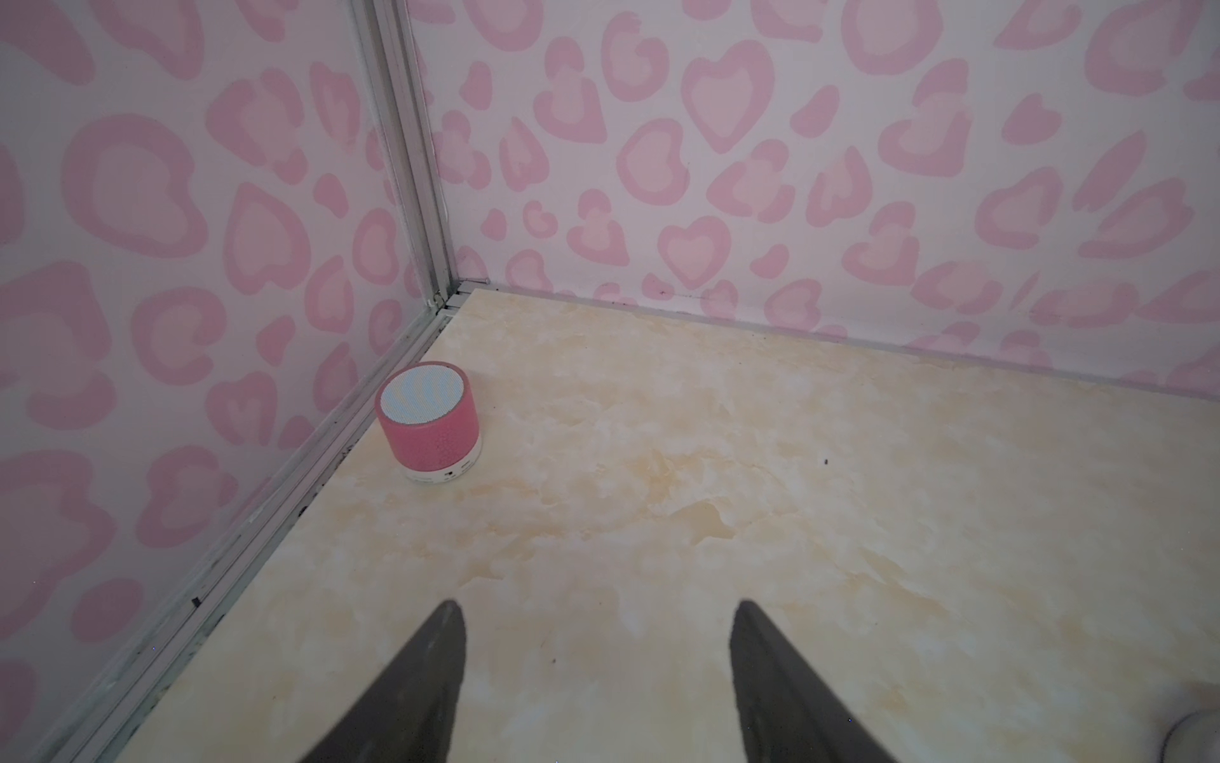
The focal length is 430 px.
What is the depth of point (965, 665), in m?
0.231
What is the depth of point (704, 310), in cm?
48.1
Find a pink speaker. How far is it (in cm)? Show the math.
Location: (426, 401)
Edges: (414, 365), (444, 481)
Span in the image = √((444 - 414)² + (481 - 365)²) = 120 px
True span ≈ 7.9 cm
Distance from the camera = focal length × true span / span in the image = 430 × 7.9 / 120 = 28.3 cm
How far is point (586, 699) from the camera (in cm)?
21.7
